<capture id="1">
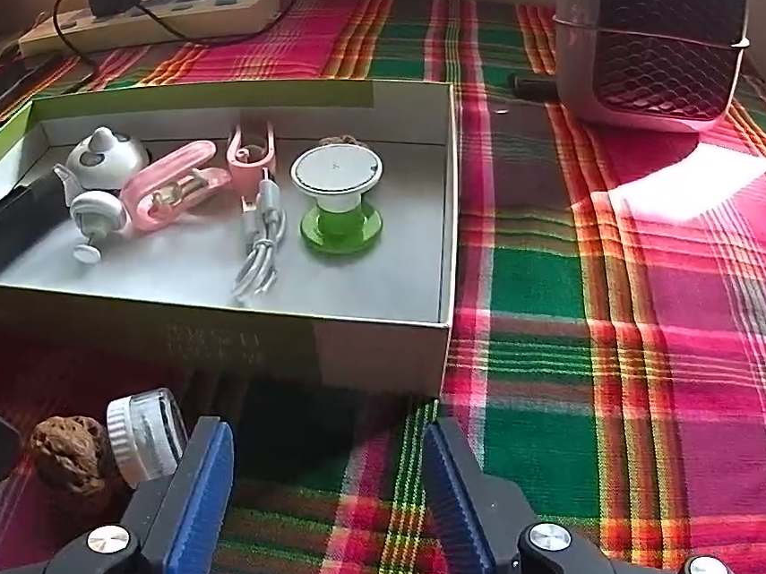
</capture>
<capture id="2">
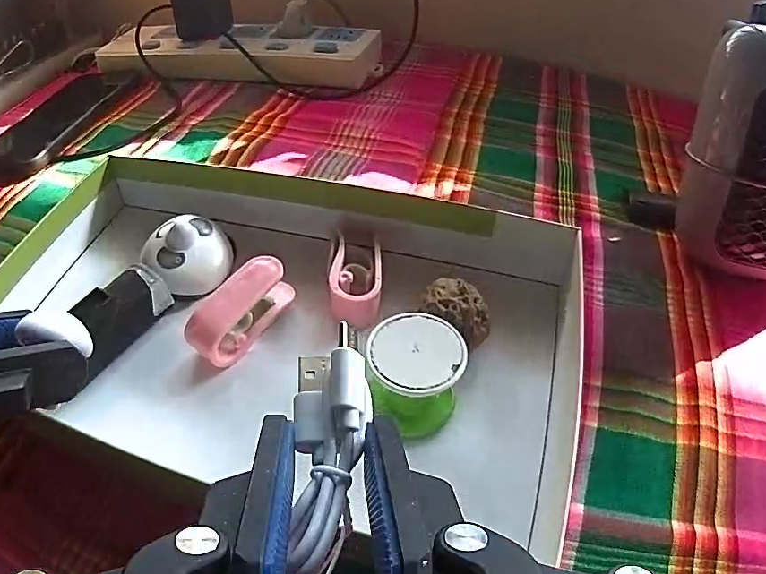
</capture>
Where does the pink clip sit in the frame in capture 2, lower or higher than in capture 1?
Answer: lower
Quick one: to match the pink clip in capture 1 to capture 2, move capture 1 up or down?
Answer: down
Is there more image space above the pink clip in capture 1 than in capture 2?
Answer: no
